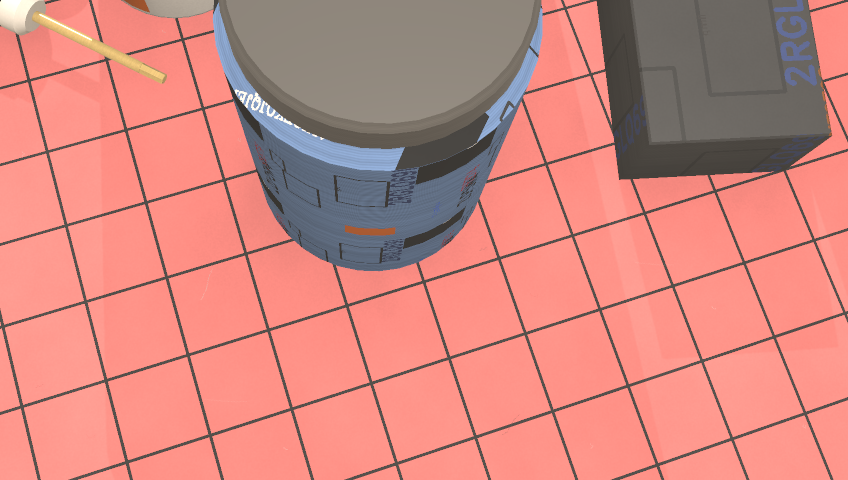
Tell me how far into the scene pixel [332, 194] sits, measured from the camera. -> Roughly 0.281 m.
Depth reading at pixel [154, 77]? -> Roughly 0.383 m.
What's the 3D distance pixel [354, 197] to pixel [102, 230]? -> Roughly 0.144 m.
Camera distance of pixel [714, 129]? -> Roughly 0.358 m.
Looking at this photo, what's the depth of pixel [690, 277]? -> Roughly 0.390 m.
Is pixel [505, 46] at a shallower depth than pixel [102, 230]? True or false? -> True.
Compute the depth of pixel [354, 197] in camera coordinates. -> Roughly 0.279 m.
